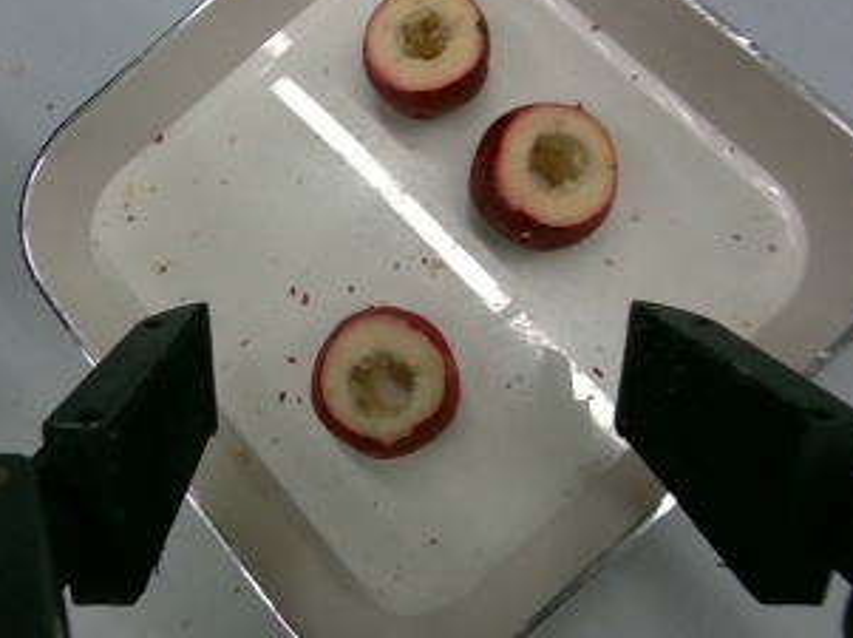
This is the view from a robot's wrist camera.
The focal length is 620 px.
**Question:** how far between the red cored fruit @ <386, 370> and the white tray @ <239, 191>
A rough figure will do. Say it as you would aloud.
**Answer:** six centimetres

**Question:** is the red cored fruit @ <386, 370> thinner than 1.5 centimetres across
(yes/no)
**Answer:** no

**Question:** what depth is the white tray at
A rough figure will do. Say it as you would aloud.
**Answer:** sixteen centimetres

